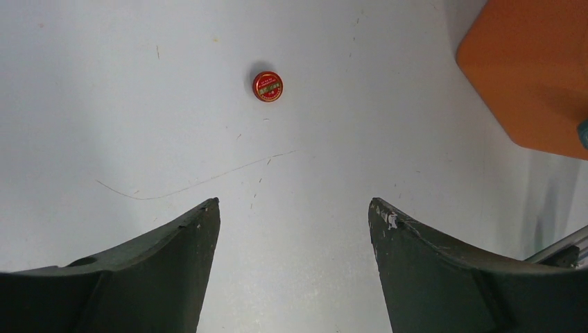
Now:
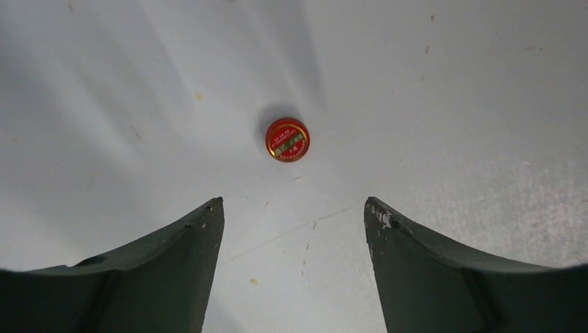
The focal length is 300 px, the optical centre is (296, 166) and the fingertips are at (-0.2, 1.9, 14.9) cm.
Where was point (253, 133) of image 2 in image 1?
[244, 77]
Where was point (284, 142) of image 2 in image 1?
[266, 86]
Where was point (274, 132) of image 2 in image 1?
[261, 78]
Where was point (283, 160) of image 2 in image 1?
[262, 99]
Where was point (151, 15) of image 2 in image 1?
out of view
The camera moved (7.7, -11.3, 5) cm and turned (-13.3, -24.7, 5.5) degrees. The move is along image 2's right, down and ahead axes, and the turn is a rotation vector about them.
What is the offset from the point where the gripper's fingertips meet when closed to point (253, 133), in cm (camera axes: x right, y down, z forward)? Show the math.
In image 1: (244, 77)
Lens distortion: small
Without the rotation = (244, 77) rotated by (13.3, 24.7, -5.5) degrees = (364, -9)
Shift in y = -9 - 133 = -142 px
Pixels from centre = -9 - 166 = -175 px
Depth = (focal length * move down - pixels from centre * move ahead) / shift = (300 * (-11.3) - (-175) * 5) / (-142) = (-3390 - (-875)) / (-142) = -2515 / (-142) = 17.7 cm
Right of the camera = (x - centre x) * depth / focal length = (253 - 296) * 17.7 / 300 = -2.5 cm
Down from the camera = (y - centre y) * depth / focal length = (133 - 166) * 17.7 / 300 = -1.9 cm
Offset = (right, down, depth) - fingertips = (-2.5, -1.9, 17.7) - (-0.2, 1.9, 14.9) = (-2.3, -3.8, 2.8) cm
Would the fingertips close on that exact spot? no
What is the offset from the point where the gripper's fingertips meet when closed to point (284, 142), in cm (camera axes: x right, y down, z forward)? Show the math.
In image 1: (266, 86)
Lens distortion: small
Without the rotation = (266, 86) rotated by (13.3, 24.7, -5.5) degrees = (391, -5)
Shift in y = -5 - 142 = -147 px
Pixels from centre = -5 - 166 = -171 px
Depth = (focal length * move down - pixels from centre * move ahead) / shift = (300 * (-11.3) - (-171) * 5) / (-147) = (-3390 - (-855)) / (-147) = -2535 / (-147) = 17.2 cm
Right of the camera = (x - centre x) * depth / focal length = (284 - 296) * 17.2 / 300 = -0.7 cm
Down from the camera = (y - centre y) * depth / focal length = (142 - 166) * 17.2 / 300 = -1.4 cm
Offset = (right, down, depth) - fingertips = (-0.7, -1.4, 17.2) - (-0.2, 1.9, 14.9) = (-0.5, -3.3, 2.3) cm
Would the fingertips close on that exact spot? no
